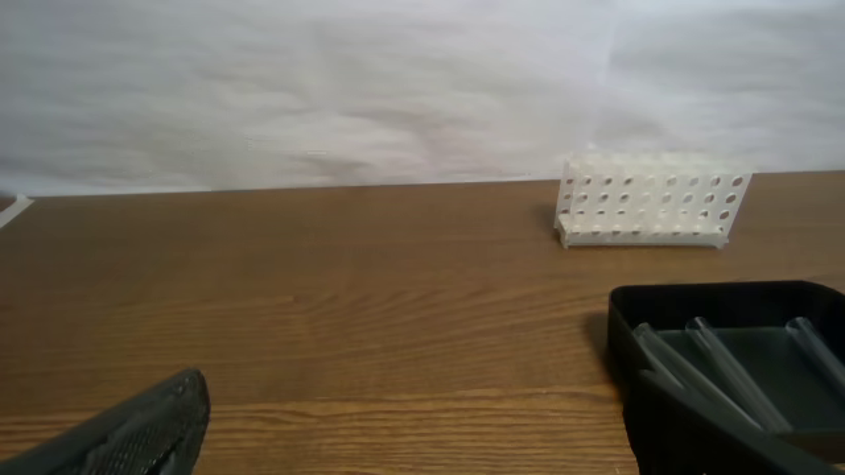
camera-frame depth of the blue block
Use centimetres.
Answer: No blue block in this image.
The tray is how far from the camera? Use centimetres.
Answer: 31.2 centimetres.
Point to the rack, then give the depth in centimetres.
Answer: (650, 202), 46.1 centimetres
